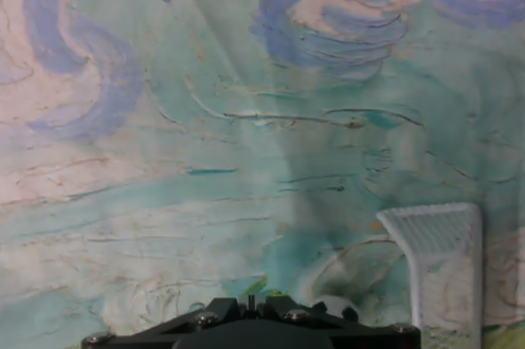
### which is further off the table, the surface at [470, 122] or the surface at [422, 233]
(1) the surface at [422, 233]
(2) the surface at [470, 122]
(1) the surface at [422, 233]

